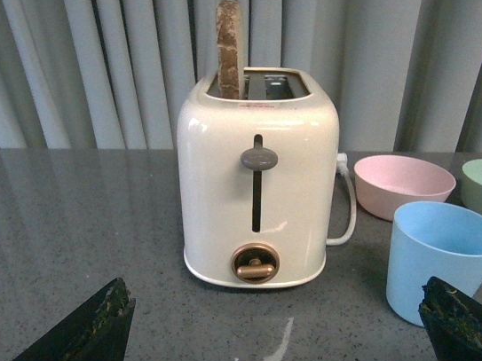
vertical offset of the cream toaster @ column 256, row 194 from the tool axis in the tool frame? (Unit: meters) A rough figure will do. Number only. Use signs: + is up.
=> -0.05
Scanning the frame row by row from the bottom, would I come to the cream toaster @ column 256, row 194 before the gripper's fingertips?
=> no
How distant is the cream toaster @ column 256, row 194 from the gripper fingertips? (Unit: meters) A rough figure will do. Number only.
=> 0.16
